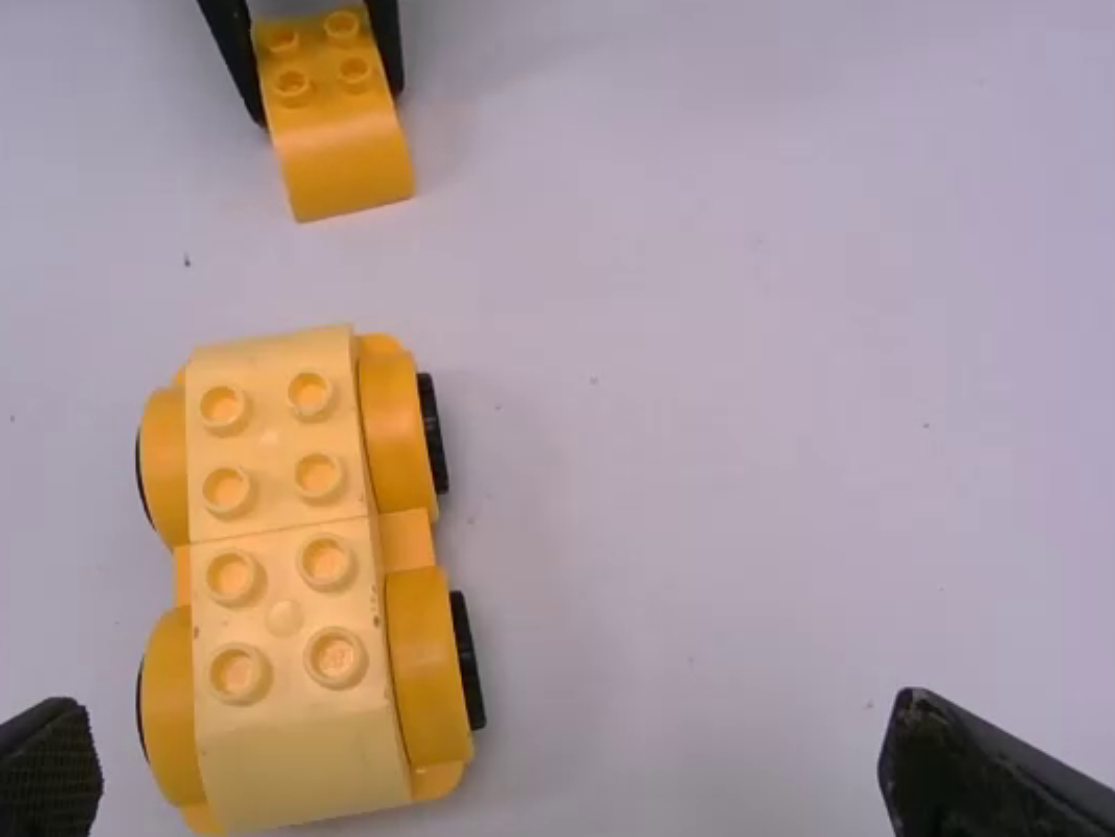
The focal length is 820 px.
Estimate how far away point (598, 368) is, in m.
0.196
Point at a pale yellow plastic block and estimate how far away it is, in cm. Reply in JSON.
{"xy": [276, 462], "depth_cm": 14.7}
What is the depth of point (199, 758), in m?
0.130
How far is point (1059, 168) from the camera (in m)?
0.215
